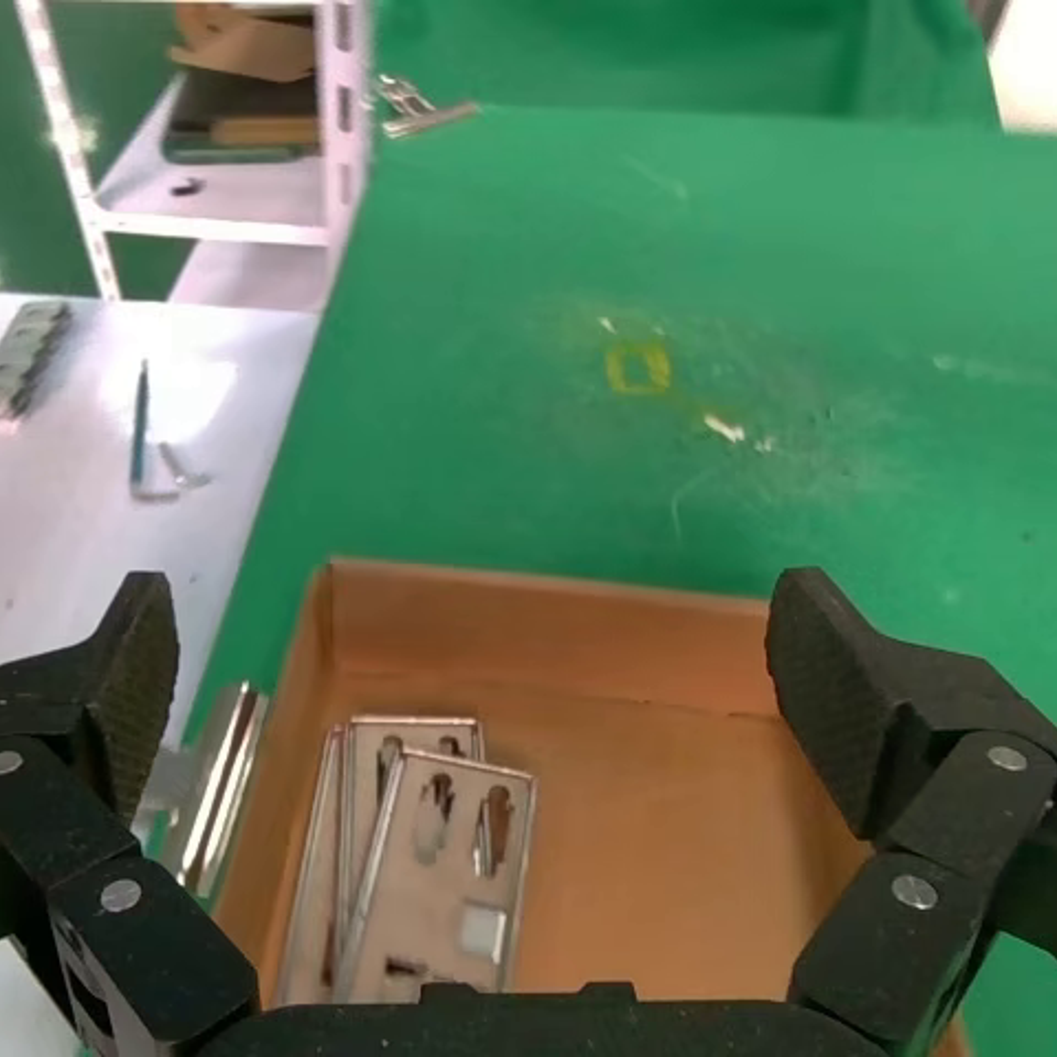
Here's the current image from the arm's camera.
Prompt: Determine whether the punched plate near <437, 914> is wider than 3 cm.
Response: Yes

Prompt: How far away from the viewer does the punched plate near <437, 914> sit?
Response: 29.2 cm from the camera.

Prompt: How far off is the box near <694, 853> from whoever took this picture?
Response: That's 30.5 cm.

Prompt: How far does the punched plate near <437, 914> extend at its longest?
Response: Estimated 7.0 cm.

